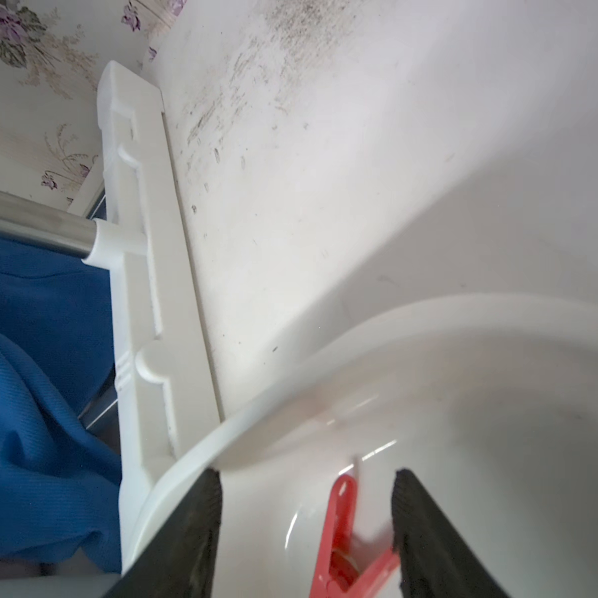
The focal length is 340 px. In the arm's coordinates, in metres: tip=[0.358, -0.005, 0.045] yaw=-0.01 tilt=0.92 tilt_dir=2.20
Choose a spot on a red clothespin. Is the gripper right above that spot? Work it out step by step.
Red clothespin: pixel (342, 539)
Where the gripper would land: (369, 463)
Gap right in the image ≈ -0.011 m
Gap up in the image ≈ -0.025 m
Image right, in the arm's axes = (cos(yaw), sin(yaw)) = (cos(-0.01), sin(-0.01)) = (1.000, -0.010)
Image up, in the arm's axes = (-sin(yaw), cos(yaw)) = (0.010, 1.000)
Move = gap right · image right + gap up · image up = -0.011 · (1.000, -0.010) + (-0.025) · (0.010, 1.000) = (-0.011, -0.025) m
Target = tip + move = (0.358, -0.005) + (-0.011, -0.025) = (0.347, -0.030) m
Distance to move = √((-0.011)² + (-0.025)²) = 0.027 m
Lined up (within 0.02 m)? 0.027 ≥ 0.02, so no
